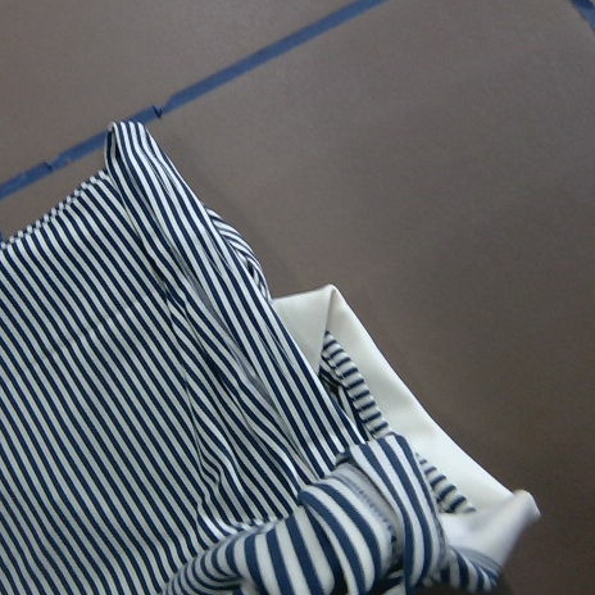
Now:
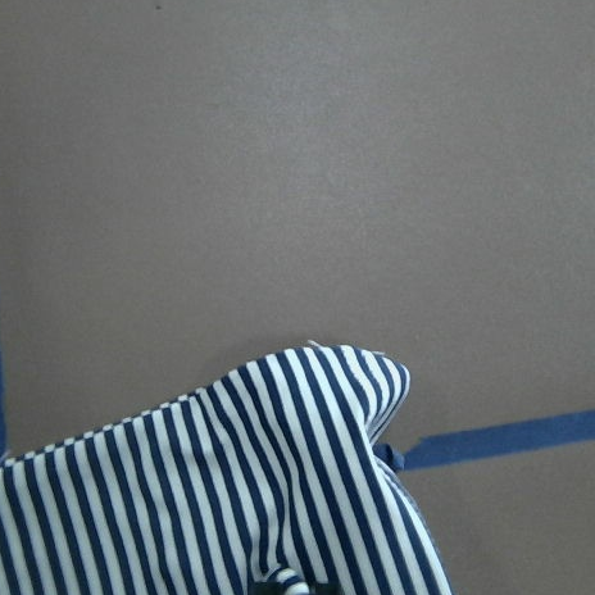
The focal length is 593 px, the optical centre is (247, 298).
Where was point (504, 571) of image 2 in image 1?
[226, 141]
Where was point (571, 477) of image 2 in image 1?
[254, 90]
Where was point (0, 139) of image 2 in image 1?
out of view
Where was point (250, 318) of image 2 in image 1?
[73, 76]
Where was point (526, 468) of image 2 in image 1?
[230, 94]
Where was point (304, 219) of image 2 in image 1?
[88, 21]
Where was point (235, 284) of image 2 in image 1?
[61, 64]
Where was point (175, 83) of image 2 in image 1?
out of view
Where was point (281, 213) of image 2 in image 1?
[75, 22]
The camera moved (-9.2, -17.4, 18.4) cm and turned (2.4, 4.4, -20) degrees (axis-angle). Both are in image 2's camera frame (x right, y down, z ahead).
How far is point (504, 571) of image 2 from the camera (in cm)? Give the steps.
Same point in image 1: (226, 141)
Lens distortion: small
With the camera's turn undone = (226, 141) rotated by (-2.4, -4.4, 20) degrees = (232, 161)
Parallax in y = 161 − 571 = -410 px
Pixels from centre = 161 − 298 = -137 px
Depth = (focal length × move down − pixels from centre × move ahead) / parallax = (593 × (-17.4) − (-137) × 18.4) / (-410) = (-10318.2 − (-2520.8)) / (-410) = -7797.4 / (-410) = 19.0 cm
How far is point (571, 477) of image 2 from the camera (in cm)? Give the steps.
Same point in image 1: (254, 90)
Lens distortion: small
With the camera's turn undone = (254, 90) rotated by (-2.4, -4.4, 20) degrees = (275, 124)
Parallax in y = 124 − 477 = -353 px
Pixels from centre = 124 − 298 = -174 px
Depth = (focal length × move down − pixels from centre × move ahead) / parallax = (593 × (-17.4) − (-174) × 18.4) / (-353) = (-10318.2 − (-3201.6)) / (-353) = -7116.6 / (-353) = 20.2 cm
